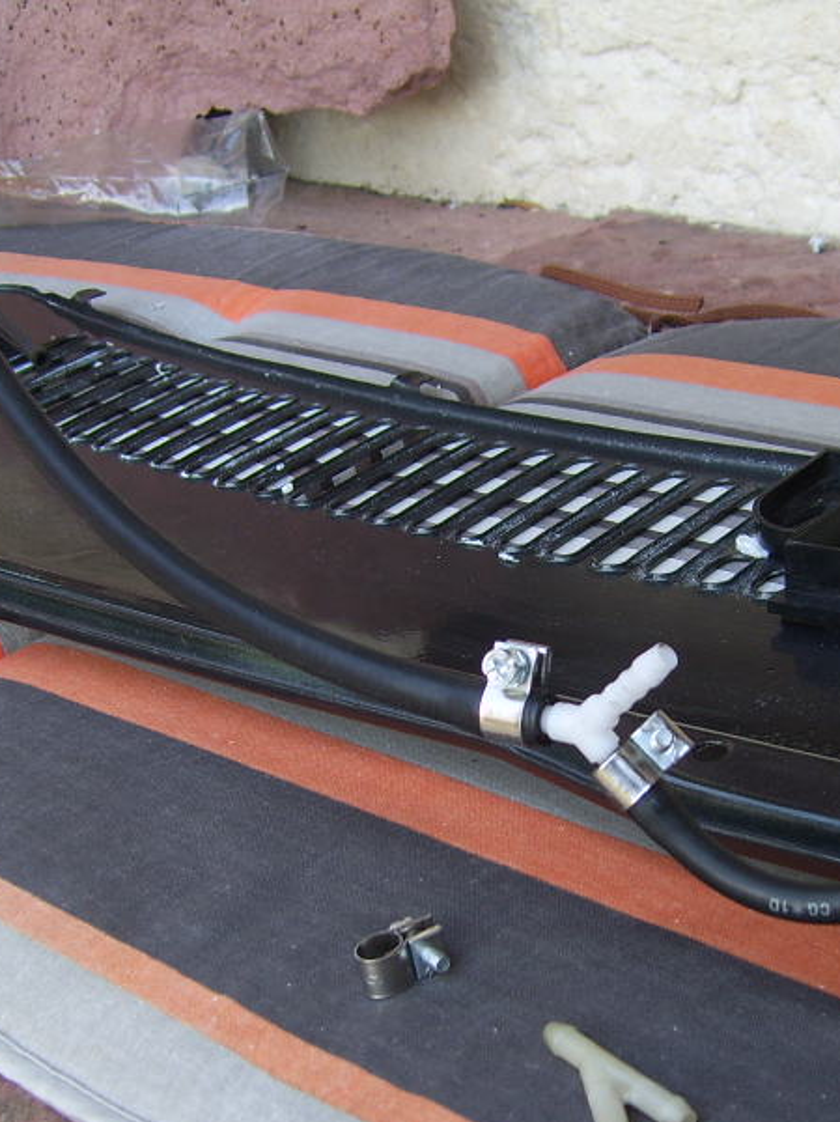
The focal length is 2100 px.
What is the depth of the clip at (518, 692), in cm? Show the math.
Endpoints: (519, 640), (511, 742)
Physical size ≈ 2.1 cm
Apparent size = √((519 − 511)² + (742 − 640)²) = 102 px
Depth = focal length × physical size / apparent size = 2100 × 2.1 / 102 = 43.2 cm
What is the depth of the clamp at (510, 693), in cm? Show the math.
Endpoints: (520, 640), (512, 743)
Physical size ≈ 2.2 cm
Apparent size = √((520 − 512)² + (743 − 640)²) = 103 px
Depth = focal length × physical size / apparent size = 2100 × 2.2 / 103 = 44.9 cm
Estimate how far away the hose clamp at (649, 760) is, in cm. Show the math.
Endpoints: (607, 793), (678, 725)
Physical size ≈ 2.1 cm
Apparent size = √((678 − 607)² + (793 − 725)²) = 98 px
Depth = focal length × physical size / apparent size = 2100 × 2.1 / 98 = 45.0 cm
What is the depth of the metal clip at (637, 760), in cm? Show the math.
Endpoints: (606, 793), (678, 725)
Physical size ≈ 2.1 cm
Apparent size = √((678 − 606)² + (793 − 725)²) = 99 px
Depth = focal length × physical size / apparent size = 2100 × 2.1 / 99 = 44.5 cm
